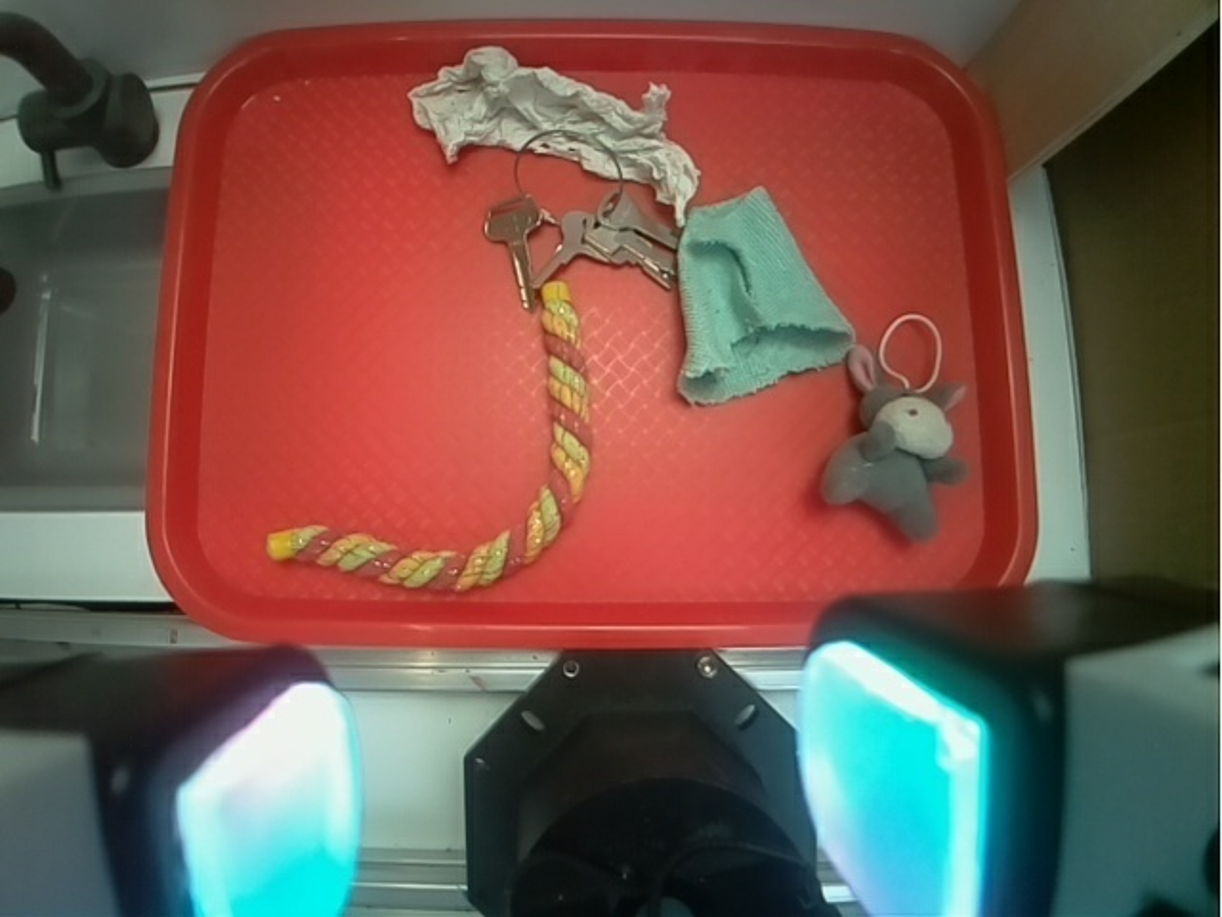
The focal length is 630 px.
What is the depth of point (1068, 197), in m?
0.301
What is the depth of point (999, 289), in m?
0.288
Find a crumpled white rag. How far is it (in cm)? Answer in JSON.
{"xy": [545, 106], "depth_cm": 28.6}
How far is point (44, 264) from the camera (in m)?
0.299
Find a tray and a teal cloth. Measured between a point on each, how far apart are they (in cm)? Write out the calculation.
Tray: pixel (325, 287), depth: about 29.2 cm
Teal cloth: pixel (755, 308), depth: about 27.1 cm
Difference across the image: about 19.6 cm
Depth difference = 29.2 - 27.1 = 2.1 cm
Total distance = sqrt(difference across the image^2 + depth difference^2) = sqrt(19.6^2 + 2.1^2) = 19.7 cm
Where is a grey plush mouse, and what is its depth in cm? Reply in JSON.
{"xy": [894, 449], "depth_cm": 25.4}
